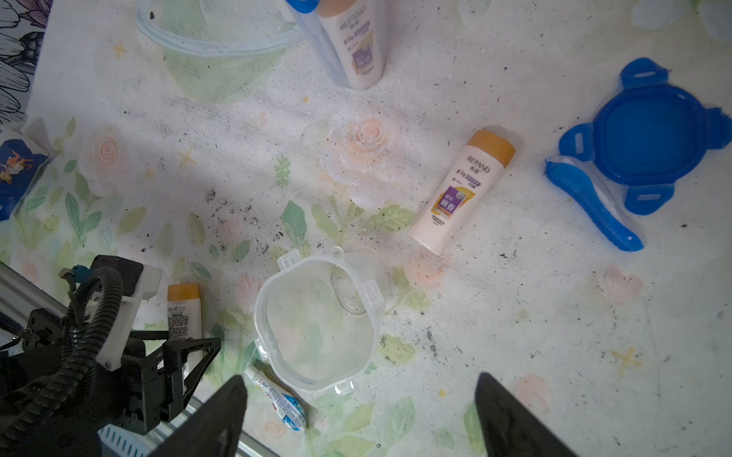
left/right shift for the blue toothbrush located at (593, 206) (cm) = right by 22
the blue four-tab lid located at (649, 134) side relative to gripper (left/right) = right
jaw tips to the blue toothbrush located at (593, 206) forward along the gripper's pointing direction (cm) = 16
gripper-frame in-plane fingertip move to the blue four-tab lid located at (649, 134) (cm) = right by 26; up by 6
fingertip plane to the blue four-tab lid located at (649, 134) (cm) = 19
